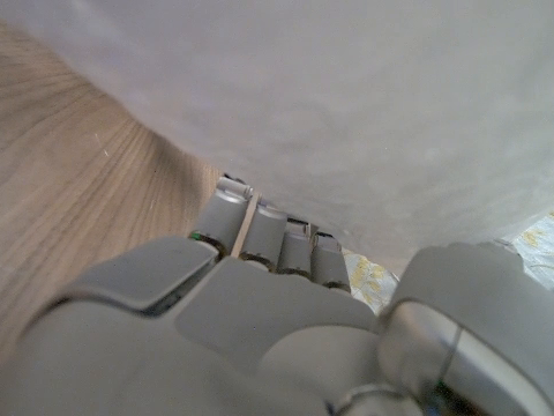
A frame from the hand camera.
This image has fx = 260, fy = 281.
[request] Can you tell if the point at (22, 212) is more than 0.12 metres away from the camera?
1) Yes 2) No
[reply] 1
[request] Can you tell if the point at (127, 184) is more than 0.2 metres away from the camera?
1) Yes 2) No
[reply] 1
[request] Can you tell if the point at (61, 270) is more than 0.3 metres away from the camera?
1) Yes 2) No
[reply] 2
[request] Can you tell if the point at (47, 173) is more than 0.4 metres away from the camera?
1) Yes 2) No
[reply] 2
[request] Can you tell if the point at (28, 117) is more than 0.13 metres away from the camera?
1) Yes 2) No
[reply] 1
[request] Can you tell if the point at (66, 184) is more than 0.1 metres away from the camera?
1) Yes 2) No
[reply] 1
